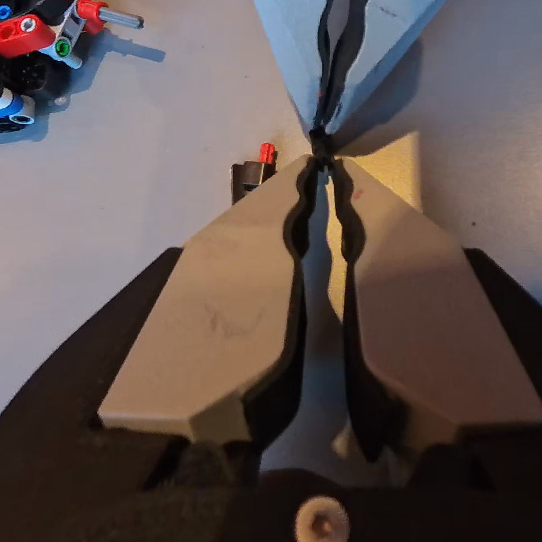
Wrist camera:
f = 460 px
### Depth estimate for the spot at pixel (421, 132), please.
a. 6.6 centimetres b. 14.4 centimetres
b.

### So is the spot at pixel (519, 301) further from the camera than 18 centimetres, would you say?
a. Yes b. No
b.

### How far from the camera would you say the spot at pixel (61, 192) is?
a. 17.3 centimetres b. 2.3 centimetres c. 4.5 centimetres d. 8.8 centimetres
a.

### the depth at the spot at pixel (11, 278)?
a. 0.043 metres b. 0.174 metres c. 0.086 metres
b.

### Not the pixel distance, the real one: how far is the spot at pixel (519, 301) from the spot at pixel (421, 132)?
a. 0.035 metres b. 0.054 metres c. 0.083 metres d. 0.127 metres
c.

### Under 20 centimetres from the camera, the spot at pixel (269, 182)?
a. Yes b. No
a.

